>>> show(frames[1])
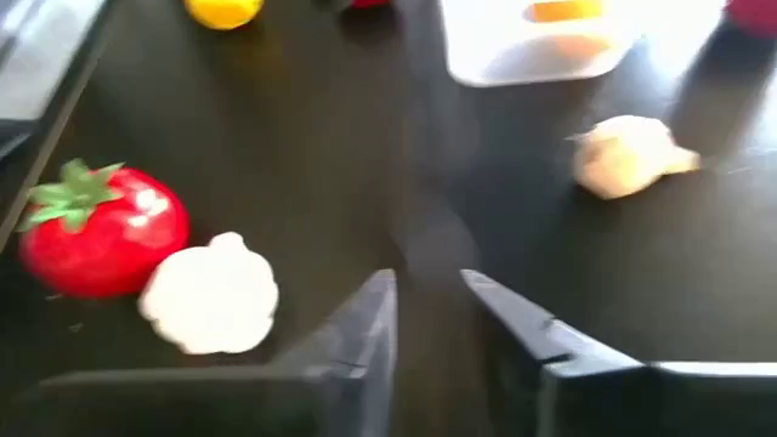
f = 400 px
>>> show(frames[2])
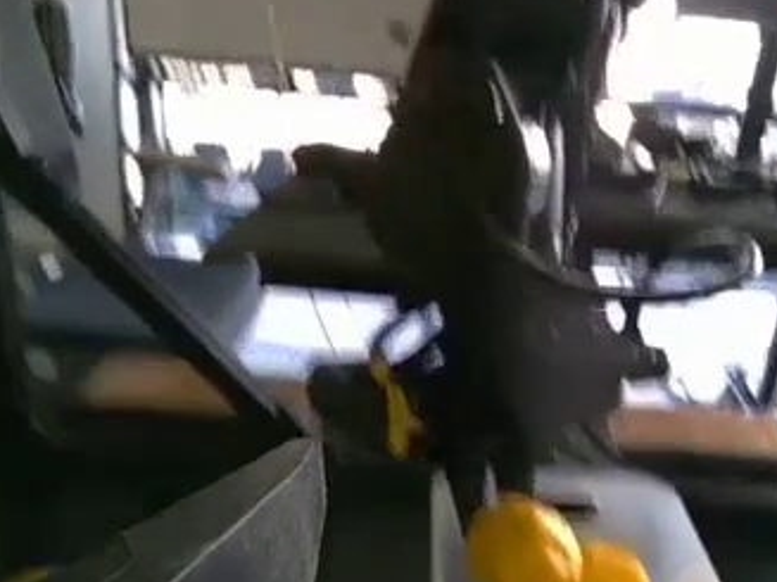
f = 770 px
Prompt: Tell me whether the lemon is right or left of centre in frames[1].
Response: Left.

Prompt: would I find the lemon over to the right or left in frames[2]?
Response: Right.

